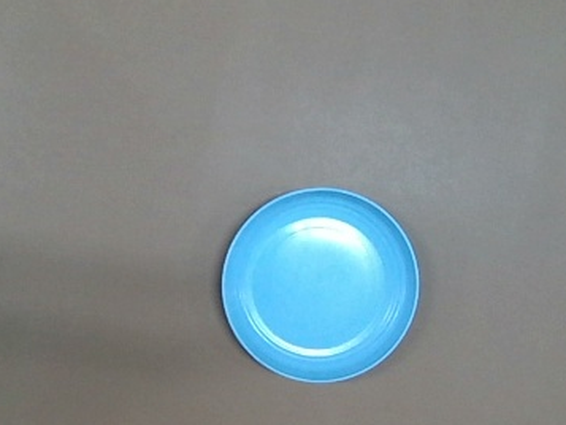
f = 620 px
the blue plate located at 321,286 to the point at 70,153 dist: 29 cm.
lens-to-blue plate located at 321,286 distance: 63 cm.
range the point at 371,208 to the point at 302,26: 19 cm.
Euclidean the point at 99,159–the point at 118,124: 4 cm.
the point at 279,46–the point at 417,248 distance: 25 cm.
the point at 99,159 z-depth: 62 cm.
